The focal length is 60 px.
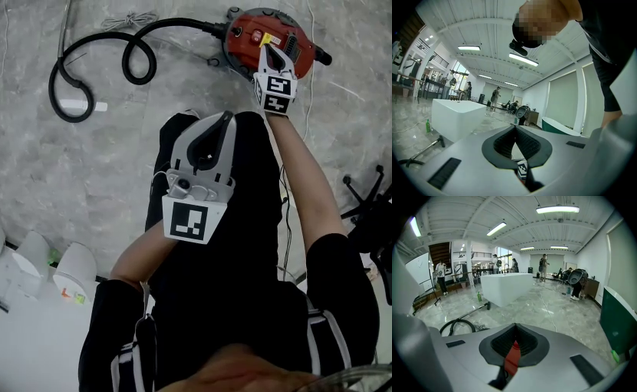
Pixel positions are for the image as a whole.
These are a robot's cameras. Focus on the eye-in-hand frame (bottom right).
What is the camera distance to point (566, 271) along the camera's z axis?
10.193 feet

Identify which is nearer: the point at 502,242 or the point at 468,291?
the point at 468,291

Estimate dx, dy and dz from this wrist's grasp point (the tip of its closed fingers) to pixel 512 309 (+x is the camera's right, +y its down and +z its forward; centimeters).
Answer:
(-4.3, 22.1, 94.8)

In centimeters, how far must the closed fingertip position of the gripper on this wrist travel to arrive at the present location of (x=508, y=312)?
92.4

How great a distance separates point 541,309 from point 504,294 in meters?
0.762

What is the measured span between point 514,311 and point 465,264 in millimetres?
3966

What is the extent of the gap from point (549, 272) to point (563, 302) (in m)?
4.745

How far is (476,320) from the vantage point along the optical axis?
77.5 cm

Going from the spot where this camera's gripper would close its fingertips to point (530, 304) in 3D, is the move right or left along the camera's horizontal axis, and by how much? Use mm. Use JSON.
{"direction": "right", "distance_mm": 326}

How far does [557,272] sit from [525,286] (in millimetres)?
4892

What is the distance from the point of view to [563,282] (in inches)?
138.71

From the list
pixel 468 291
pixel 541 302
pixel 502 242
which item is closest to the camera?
pixel 541 302

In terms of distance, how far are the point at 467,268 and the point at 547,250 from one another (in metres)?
6.455

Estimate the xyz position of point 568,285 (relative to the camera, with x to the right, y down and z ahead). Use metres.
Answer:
(3.590, -0.673, 3.189)

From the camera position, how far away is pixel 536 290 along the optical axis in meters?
2.063

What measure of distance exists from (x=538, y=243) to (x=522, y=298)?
4.453m

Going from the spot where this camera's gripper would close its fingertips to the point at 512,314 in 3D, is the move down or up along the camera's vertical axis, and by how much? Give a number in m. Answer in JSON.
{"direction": "down", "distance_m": 0.273}

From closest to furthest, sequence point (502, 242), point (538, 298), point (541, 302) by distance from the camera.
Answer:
1. point (541, 302)
2. point (538, 298)
3. point (502, 242)

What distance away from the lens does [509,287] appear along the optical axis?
108.4 centimetres

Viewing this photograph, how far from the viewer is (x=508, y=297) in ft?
3.803

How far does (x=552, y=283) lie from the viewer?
11.007 ft

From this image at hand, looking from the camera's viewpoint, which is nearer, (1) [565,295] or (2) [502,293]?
(2) [502,293]

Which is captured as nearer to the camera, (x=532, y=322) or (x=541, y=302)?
(x=532, y=322)

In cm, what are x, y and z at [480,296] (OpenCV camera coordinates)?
(-86.7, 3.4, 128.3)

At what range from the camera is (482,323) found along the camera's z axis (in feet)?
2.434

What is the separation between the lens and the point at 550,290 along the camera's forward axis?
2.133 m

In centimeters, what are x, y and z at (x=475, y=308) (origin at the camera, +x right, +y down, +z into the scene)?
(-85.2, 28.6, 105.7)
